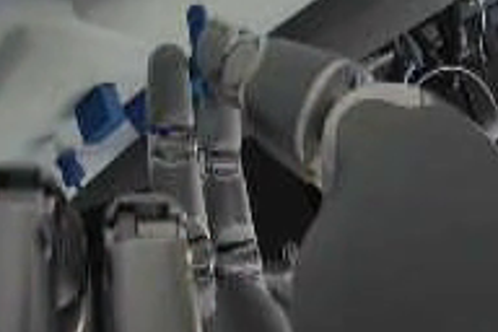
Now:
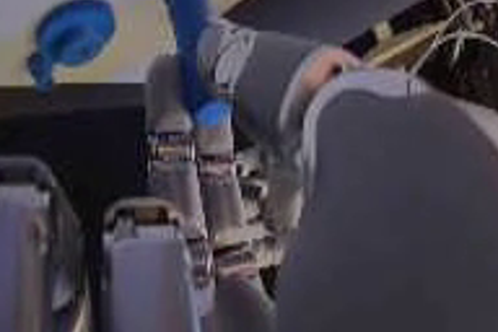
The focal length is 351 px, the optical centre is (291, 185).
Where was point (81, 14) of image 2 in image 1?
out of view
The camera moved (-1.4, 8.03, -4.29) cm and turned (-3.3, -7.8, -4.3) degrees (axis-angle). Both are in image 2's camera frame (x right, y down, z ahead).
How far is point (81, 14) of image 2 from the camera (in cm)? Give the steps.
Match in image 1: out of view, so can't triangulate
Estimated depth ~ 20.6 cm
